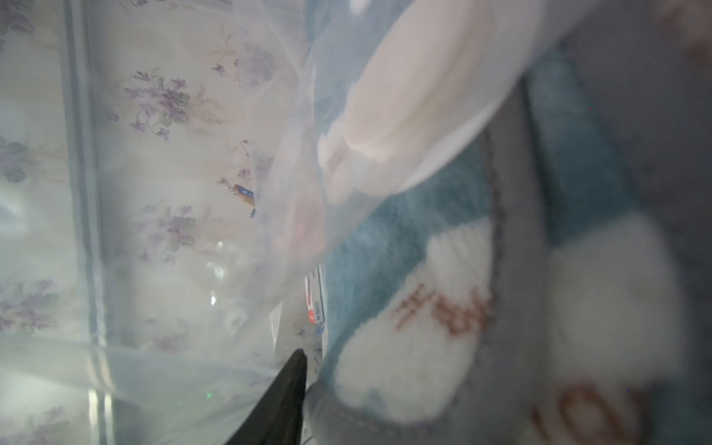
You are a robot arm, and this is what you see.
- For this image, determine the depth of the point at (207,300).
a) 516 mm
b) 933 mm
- a
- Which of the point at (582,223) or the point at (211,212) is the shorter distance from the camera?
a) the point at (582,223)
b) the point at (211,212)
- a
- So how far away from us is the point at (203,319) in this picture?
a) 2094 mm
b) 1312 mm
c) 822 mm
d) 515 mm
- d
